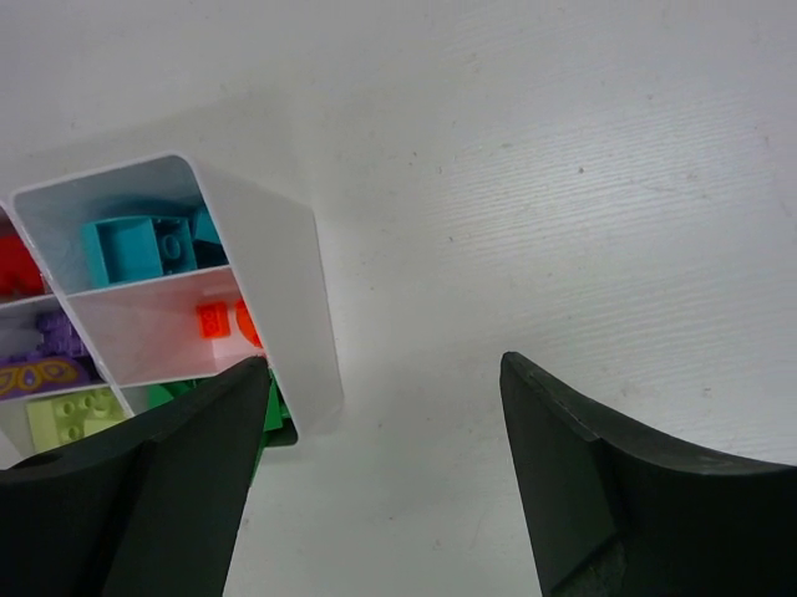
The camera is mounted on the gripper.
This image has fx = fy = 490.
How much farther forward along the gripper's axis is the green lego at pixel 62,419 than the fingertips?
6 centimeters
The green lego at pixel 62,419: left or right of the hand?
left
